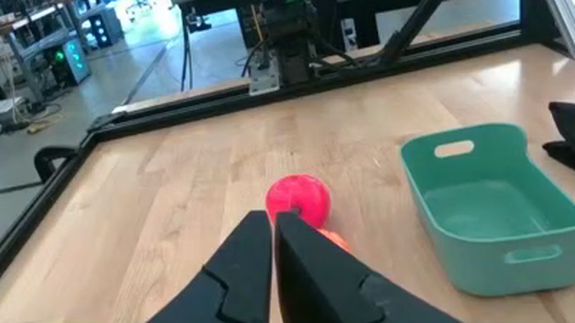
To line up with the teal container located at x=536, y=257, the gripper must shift right.
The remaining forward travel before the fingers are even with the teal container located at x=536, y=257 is 16.4 cm.
